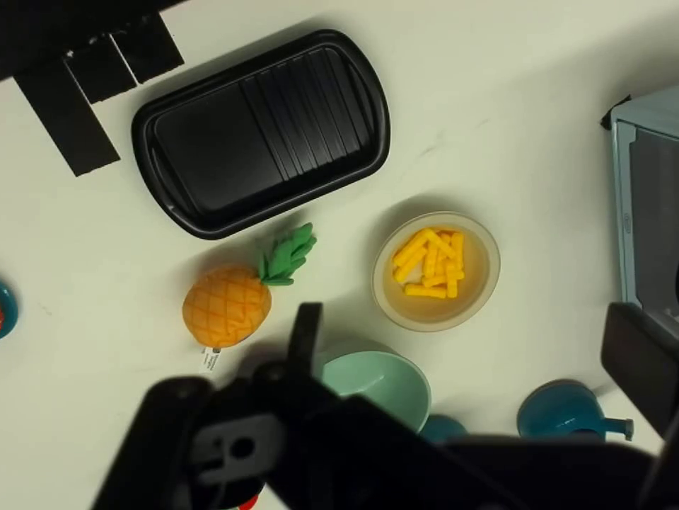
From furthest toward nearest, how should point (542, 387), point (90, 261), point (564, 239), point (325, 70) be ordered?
1. point (542, 387)
2. point (564, 239)
3. point (90, 261)
4. point (325, 70)

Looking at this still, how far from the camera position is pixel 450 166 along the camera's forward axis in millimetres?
595

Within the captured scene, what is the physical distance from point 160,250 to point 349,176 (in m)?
0.228

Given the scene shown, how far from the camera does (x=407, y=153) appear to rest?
581 mm

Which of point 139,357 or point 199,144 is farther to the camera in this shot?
point 139,357

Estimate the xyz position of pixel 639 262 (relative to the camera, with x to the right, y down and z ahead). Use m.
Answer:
(0.362, 0.009, 0.612)

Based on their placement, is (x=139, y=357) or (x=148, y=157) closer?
(x=148, y=157)

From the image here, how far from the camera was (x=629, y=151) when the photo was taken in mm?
547

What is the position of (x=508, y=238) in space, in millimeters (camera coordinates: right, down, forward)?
(213, -21, 648)

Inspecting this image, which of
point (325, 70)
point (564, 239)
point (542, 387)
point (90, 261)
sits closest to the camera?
point (325, 70)

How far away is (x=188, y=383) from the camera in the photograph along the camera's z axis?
110 mm

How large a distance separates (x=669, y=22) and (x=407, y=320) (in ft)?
1.451

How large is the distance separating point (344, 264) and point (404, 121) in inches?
7.26

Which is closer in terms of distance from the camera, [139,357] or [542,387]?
[139,357]

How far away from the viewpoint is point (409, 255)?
2.070ft

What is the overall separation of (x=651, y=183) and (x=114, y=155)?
55.5cm

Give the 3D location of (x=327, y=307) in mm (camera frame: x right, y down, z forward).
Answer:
(-14, 66, 659)

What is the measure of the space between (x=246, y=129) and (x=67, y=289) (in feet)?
0.900

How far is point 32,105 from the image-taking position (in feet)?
1.666

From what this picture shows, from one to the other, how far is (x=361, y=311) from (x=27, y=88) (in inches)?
16.87

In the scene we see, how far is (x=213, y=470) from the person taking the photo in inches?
4.48

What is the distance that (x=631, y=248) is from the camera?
615mm

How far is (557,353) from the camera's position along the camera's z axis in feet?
2.442
